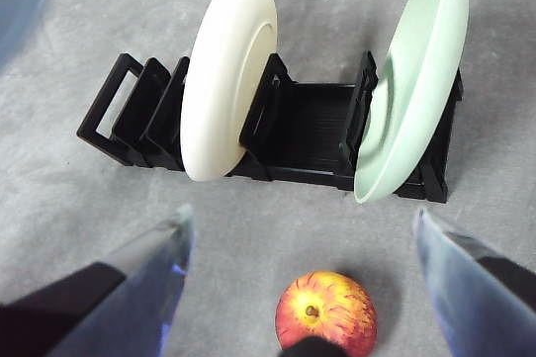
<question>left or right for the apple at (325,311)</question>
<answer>right</answer>
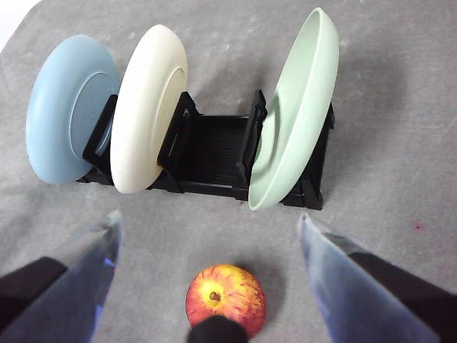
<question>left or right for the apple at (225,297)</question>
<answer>right</answer>
